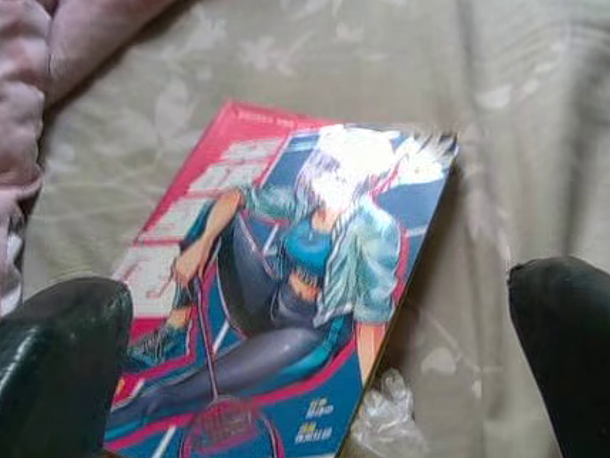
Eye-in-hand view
> Which of the two, pixel x=254, y=420 or pixel x=245, y=106, is further from the camera?
Pixel x=245, y=106.
> Pixel x=220, y=147 — depth (centimeters)?
About 33.5 centimetres.
> Measure the straight-line distance from pixel x=195, y=129 to pixel x=254, y=420. Give it in centimeters.
Somewhere around 19.0 centimetres.
> From the camera, how far is pixel x=288, y=307 (centimeters)?
Around 26.1 centimetres.
> Determine whether pixel x=114, y=173 is positioned farther from the camera than pixel x=570, y=340. Answer yes or no.
yes
> How far back from the lens is pixel x=195, y=129 (centimeters)?
Depth: 35.2 centimetres.
> Between pixel x=114, y=173 and pixel x=245, y=106, what's the distance (centimeters)?
About 8.8 centimetres.
